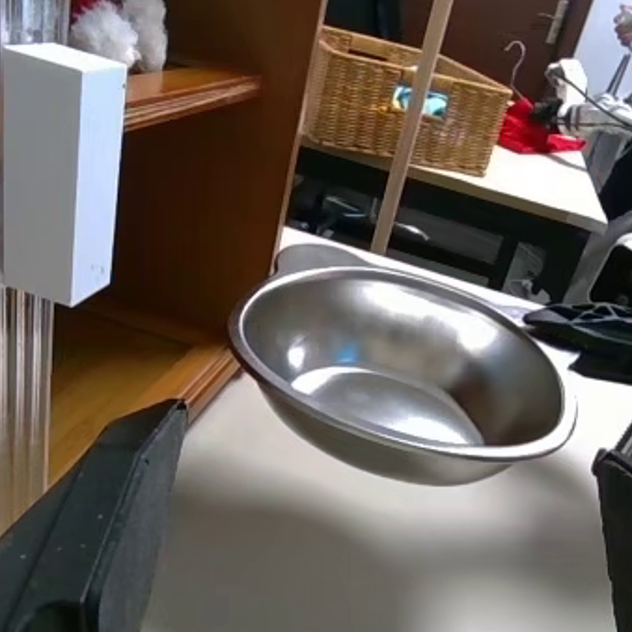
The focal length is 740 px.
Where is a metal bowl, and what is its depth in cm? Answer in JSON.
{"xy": [388, 368], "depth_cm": 36.5}
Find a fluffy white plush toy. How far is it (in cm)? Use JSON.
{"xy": [118, 10], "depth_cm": 26.7}
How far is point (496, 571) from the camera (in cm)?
34.2
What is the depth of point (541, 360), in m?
0.337
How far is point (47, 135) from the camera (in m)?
0.158
